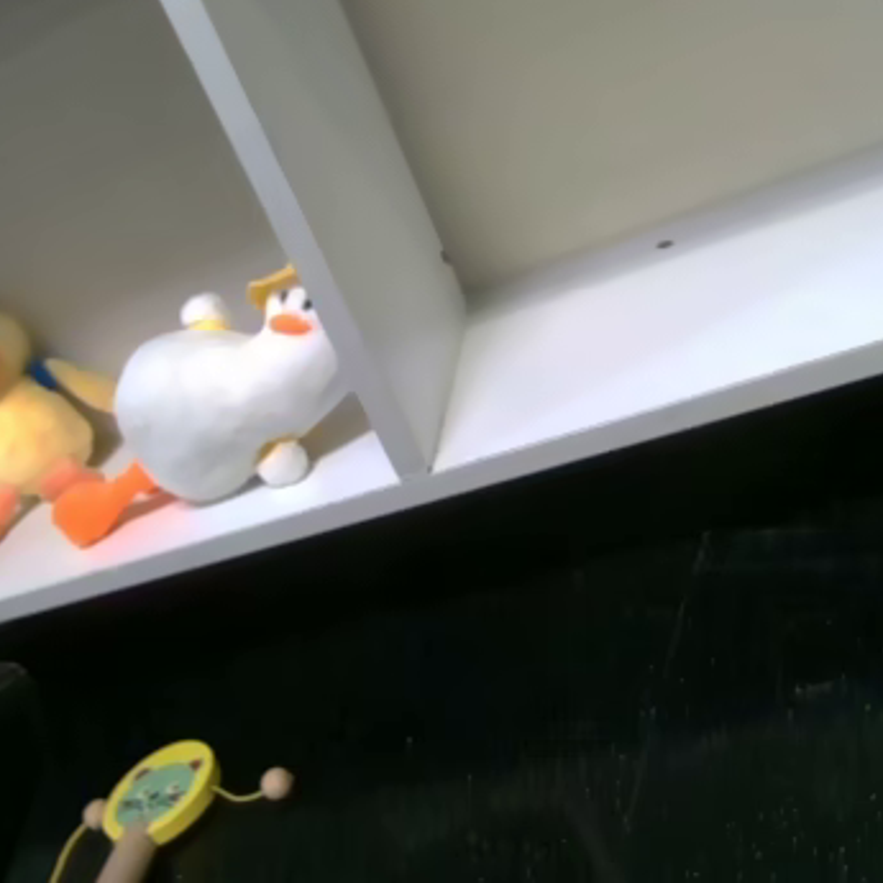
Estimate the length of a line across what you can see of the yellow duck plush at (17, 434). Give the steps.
Physical span ≈ 10.6 cm
Edges: (13, 520), (22, 328)
Span in the image = √((22 − 13)² + (520 − 328)²) = 192 px
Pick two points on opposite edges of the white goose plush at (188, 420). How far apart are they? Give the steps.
Physical span ≈ 7.3 cm
Edges: (161, 336), (214, 496)
Span in the image = √((214 − 161)² + (496 − 336)²) = 169 px
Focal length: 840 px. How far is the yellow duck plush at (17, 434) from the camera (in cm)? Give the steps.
Depth = focal length × physical span / span in the image = 840 × 10.6 / 192 = 46.4 cm
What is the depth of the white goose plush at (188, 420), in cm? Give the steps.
Depth = focal length × physical span / span in the image = 840 × 7.3 / 169 = 36.3 cm
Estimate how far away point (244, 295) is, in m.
0.46
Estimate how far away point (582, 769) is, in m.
0.29
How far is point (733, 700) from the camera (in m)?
0.29
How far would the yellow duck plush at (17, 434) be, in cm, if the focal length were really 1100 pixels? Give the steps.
Depth = focal length × physical span / span in the image = 1100 × 10.6 / 192 = 60.7 cm
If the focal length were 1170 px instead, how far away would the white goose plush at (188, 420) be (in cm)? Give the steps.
Depth = focal length × physical span / span in the image = 1170 × 7.3 / 169 = 50.5 cm
